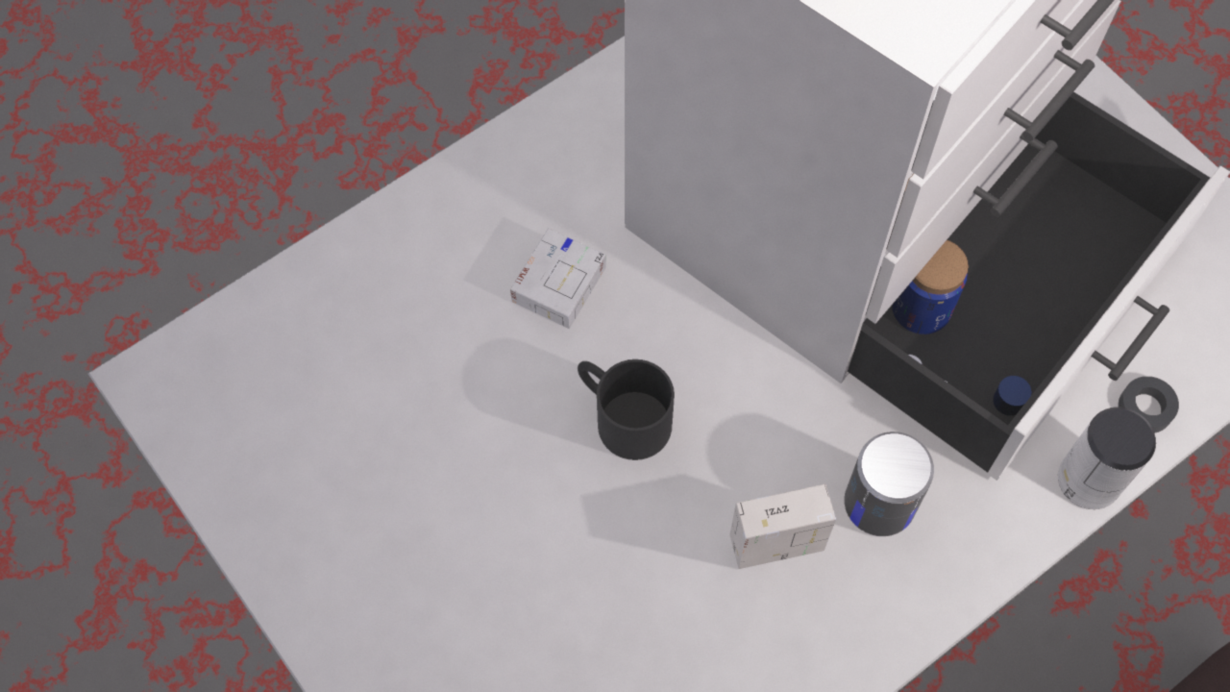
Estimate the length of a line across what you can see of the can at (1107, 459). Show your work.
Physical size ≈ 6.5 cm
Edges: (1080, 436), (1132, 480)
Size in the image = √((1132 - 1080)² + (480 - 436)²) = 68 px
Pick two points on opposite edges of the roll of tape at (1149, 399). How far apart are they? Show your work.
Physical size ≈ 5.7 cm
Edges: (1128, 384), (1175, 417)
Size in the image = √((1175 - 1128)² + (417 - 384)²) = 57 px
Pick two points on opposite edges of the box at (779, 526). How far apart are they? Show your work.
Physical size ≈ 10.9 cm
Edges: (730, 537), (834, 515)
Size in the image = √((834 - 730)² + (537 - 515)²) = 106 px
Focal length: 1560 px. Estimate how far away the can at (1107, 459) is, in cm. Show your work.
Depth = focal length · physical size / size in the image = 1560 · 6.5 / 68 = 149.1 cm
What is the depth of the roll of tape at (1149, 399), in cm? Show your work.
Depth = focal length · physical size / size in the image = 1560 · 5.7 / 57 = 156.0 cm
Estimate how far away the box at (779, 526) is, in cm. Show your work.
Depth = focal length · physical size / size in the image = 1560 · 10.9 / 106 = 160.4 cm
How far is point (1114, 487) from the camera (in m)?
1.54
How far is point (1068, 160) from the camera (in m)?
1.77
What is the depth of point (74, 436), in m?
2.65
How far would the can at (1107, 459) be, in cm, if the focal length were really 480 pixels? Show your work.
Depth = focal length · physical size / size in the image = 480 · 6.5 / 68 = 45.9 cm
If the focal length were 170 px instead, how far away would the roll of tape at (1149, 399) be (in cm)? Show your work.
Depth = focal length · physical size / size in the image = 170 · 5.7 / 57 = 17.0 cm
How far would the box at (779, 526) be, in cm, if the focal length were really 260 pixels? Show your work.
Depth = focal length · physical size / size in the image = 260 · 10.9 / 106 = 26.7 cm
